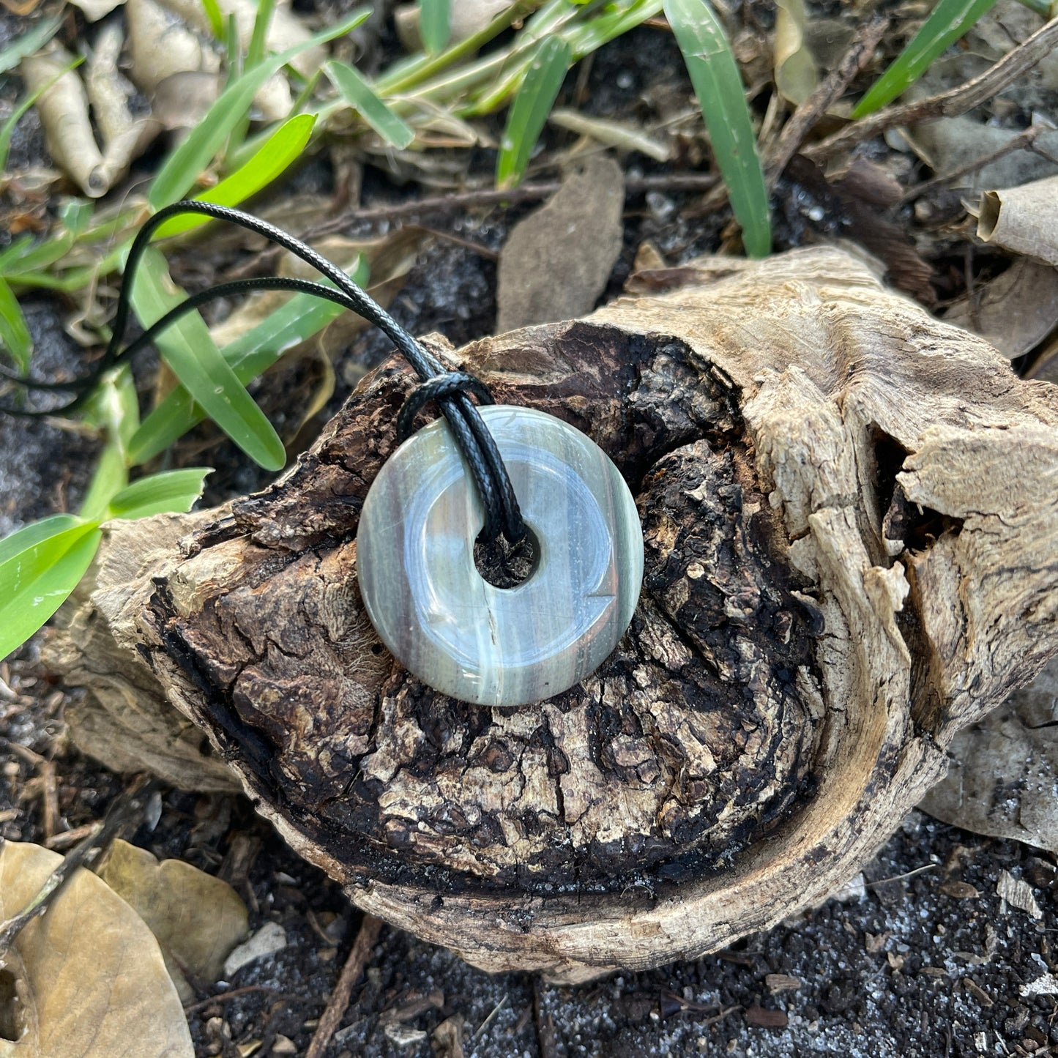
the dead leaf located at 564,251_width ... 0.018 m.
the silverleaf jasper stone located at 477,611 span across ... 0.037 m.
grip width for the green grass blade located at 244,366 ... 0.007 m.
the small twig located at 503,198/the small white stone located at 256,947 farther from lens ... The small twig.
